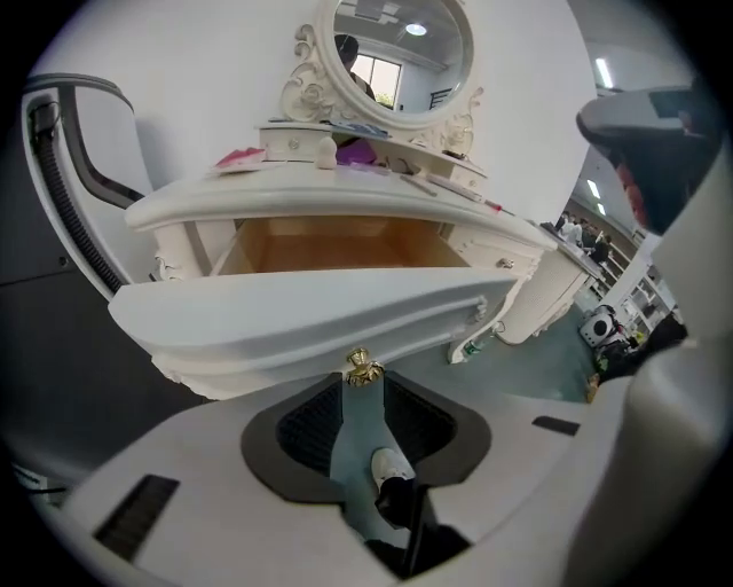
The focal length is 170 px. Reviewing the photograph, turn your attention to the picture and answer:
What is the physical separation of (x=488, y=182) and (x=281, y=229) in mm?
871

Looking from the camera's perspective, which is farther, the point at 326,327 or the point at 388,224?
the point at 388,224

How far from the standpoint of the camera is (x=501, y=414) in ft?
2.171

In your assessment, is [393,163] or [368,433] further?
[368,433]

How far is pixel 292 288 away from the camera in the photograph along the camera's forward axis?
0.097 meters

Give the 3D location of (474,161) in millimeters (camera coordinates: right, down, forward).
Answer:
(438, -528, 529)

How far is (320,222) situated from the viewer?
36.5 cm

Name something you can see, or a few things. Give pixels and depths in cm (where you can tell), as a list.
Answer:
- drawer [308,317]: 9.2 cm
- white shoe [392,466]

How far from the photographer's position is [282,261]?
0.977ft

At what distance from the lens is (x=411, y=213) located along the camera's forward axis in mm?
216

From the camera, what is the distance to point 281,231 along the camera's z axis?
1.150ft

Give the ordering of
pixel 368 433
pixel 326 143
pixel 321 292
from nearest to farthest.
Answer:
pixel 321 292 → pixel 326 143 → pixel 368 433

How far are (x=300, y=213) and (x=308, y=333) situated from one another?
0.450 feet

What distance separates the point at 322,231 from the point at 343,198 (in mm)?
222

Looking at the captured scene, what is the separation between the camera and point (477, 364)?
882 millimetres

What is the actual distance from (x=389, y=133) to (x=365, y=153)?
0.452ft

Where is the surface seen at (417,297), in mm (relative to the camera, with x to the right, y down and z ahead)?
(37, 4, 121)

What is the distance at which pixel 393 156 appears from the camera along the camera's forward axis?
43.8cm
